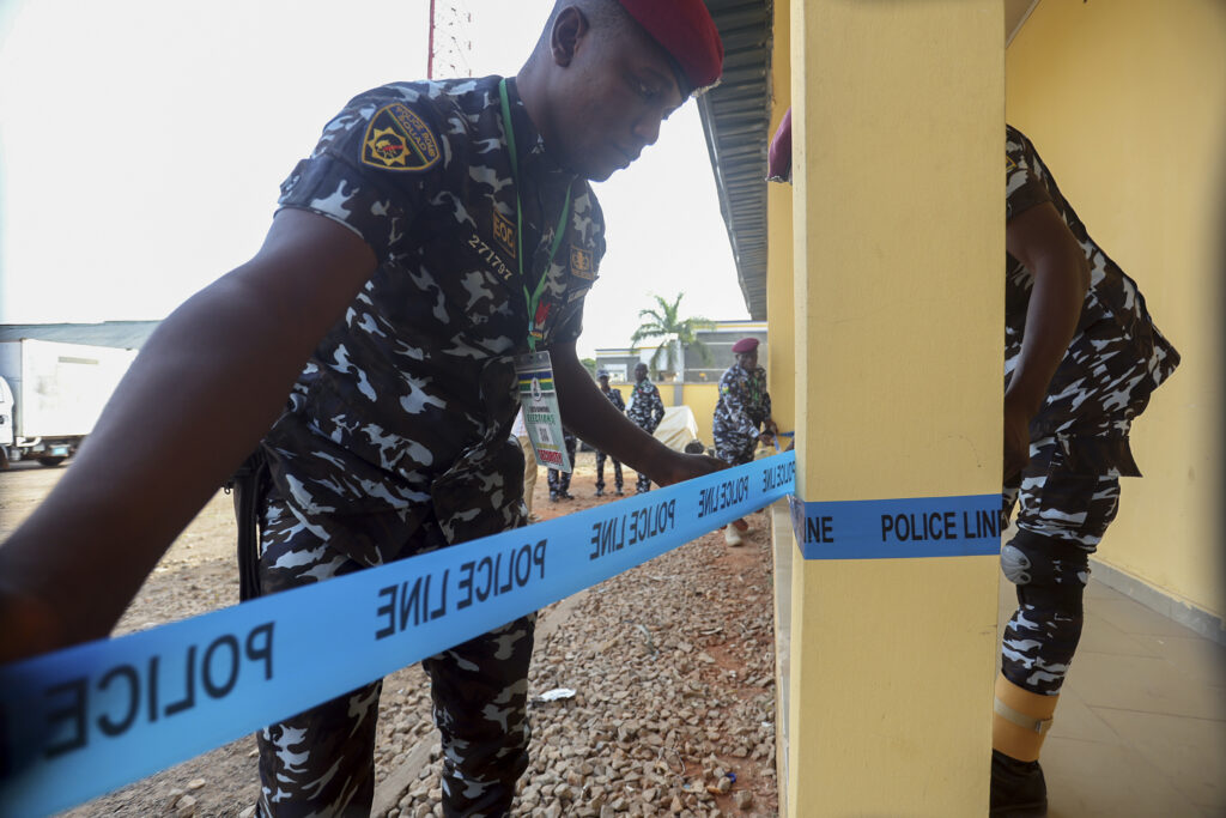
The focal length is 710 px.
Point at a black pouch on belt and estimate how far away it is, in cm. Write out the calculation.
Location: (249, 520)
Opposite edges: (246, 601), (256, 449)
Apparent span = sqrt((256 - 246)^2 + (601 - 449)^2) = 152 px
True span ≈ 21.7 cm
Depth = focal length * true span / apparent span = 710 * 21.7 / 152 = 101.4 cm
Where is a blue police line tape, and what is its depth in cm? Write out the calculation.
Location: (899, 526)
Opposite edges: (794, 531), (1000, 523)
Apparent span = sqrt((1000 - 794)^2 + (531 - 523)^2) = 206 px
True span ≈ 28.5 cm
Depth = focal length * true span / apparent span = 710 * 28.5 / 206 = 98.2 cm
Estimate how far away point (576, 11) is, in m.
1.000
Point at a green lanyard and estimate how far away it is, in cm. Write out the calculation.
Location: (520, 224)
Opposite edges: (505, 80), (534, 350)
Apparent span = sqrt((534 - 505)^2 + (350 - 80)^2) = 272 px
True span ≈ 41.4 cm
Depth = focal length * true span / apparent span = 710 * 41.4 / 272 = 108.1 cm
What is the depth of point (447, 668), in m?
1.073
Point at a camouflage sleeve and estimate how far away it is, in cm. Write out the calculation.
Location: (371, 168)
Opposite edges: (321, 214), (432, 109)
Apparent span = sqrt((432 - 321)^2 + (214 - 109)^2) = 153 px
True span ≈ 17.1 cm
Depth = focal length * true span / apparent span = 710 * 17.1 / 153 = 79.4 cm
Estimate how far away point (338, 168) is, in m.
0.758
